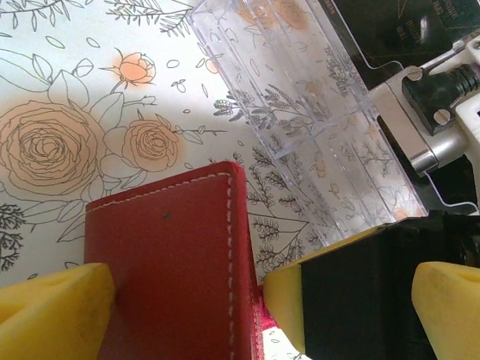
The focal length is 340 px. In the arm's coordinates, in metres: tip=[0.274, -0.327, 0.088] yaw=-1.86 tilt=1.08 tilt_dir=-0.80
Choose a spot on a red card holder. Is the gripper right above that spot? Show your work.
Red card holder: pixel (170, 237)
Spot straight below the gripper: (164, 288)
Error right in the image ≈ -0.026 m
Error up in the image ≈ 0.010 m
Image right, in the arm's axes = (cos(yaw), sin(yaw)) = (cos(-1.86), sin(-1.86)) = (-0.285, -0.958)
Image up, in the arm's axes = (-sin(yaw), cos(yaw)) = (0.958, -0.285)
Move = error right * image right + error up * image up = -0.026 * (-0.285, -0.958) + 0.010 * (0.958, -0.285) = (0.017, 0.022) m
Goal = tip + move = (0.274, -0.327) + (0.017, 0.022) = (0.291, -0.305) m
Length of the move = sqrt(0.017^2 + 0.022^2) = 0.028 m
Lined up (within 0.02 m)? 0.028 >= 0.02, so no
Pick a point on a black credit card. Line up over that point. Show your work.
Black credit card: pixel (458, 6)
Spot straight below the gripper: (164, 288)
Error right in the image ≈ 0.104 m
Error up in the image ≈ 0.145 m
Image right, in the arm's axes = (cos(yaw), sin(yaw)) = (cos(-1.86), sin(-1.86)) = (-0.285, -0.958)
Image up, in the arm's axes = (-sin(yaw), cos(yaw)) = (0.958, -0.285)
Move = error right * image right + error up * image up = 0.104 * (-0.285, -0.958) + 0.145 * (0.958, -0.285) = (0.109, -0.141) m
Goal = tip + move = (0.274, -0.327) + (0.109, -0.141) = (0.383, -0.468) m
Length of the move = sqrt(0.109^2 + (-0.141)^2) = 0.178 m
Lined up before the move (within 0.02 m)? 0.178 >= 0.02, so no
